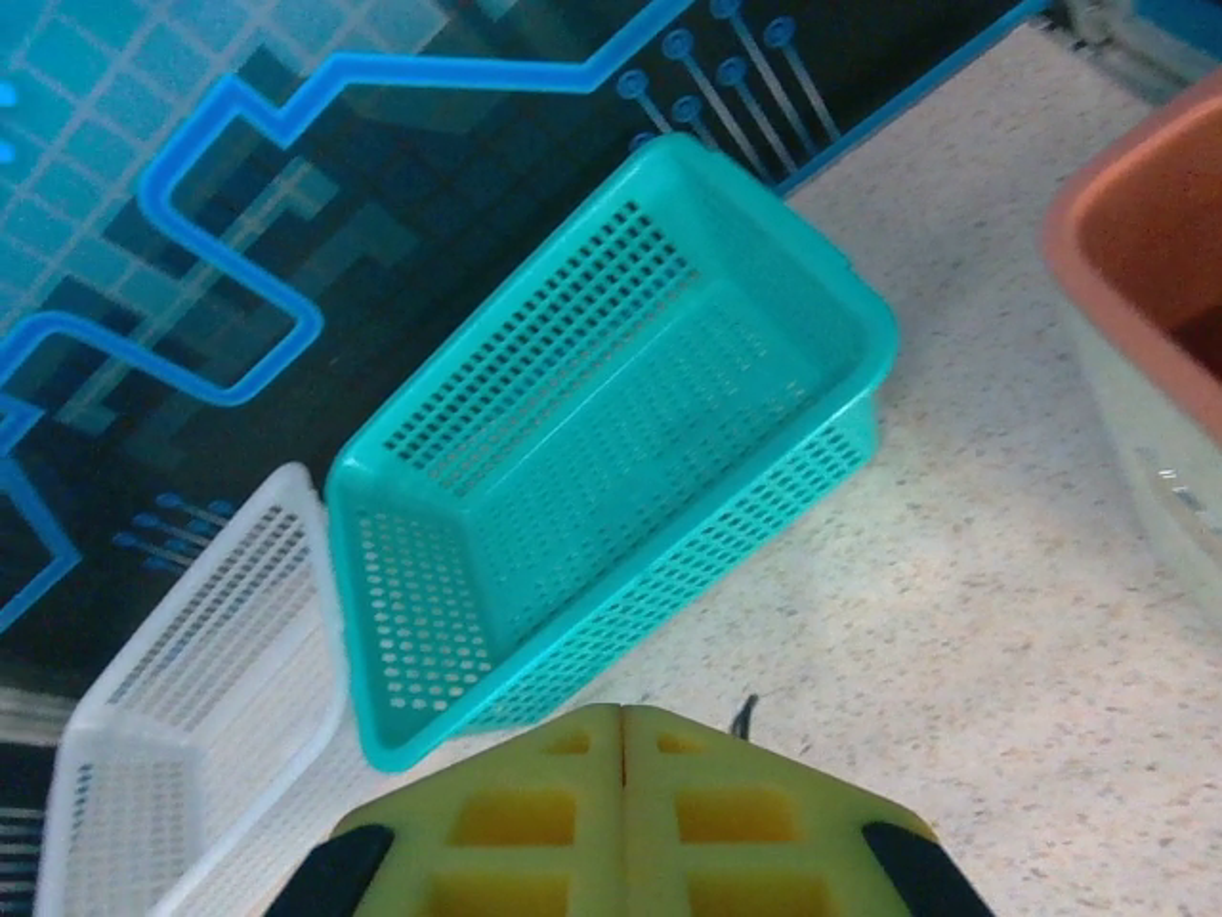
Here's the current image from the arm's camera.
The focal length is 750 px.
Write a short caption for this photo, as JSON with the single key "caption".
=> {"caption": "A robot gripper near plastic baskets on a speckled tabletop"}
Checking: how far is the orange-brown container at (1156,268) from my camera right now?
=> 20.0 centimetres
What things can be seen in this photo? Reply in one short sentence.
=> Two plastic baskets, part of an orange-brown container and yellow gripper fingers are on or above a speckled surface, beside a dark panel with blue designs.
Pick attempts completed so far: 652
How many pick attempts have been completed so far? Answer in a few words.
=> 652 pick attempts
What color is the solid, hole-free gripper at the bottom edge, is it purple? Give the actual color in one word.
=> Yellow
Need to know how long the teal basket at (611,459) is before moving on.
=> 35.5 centimetres
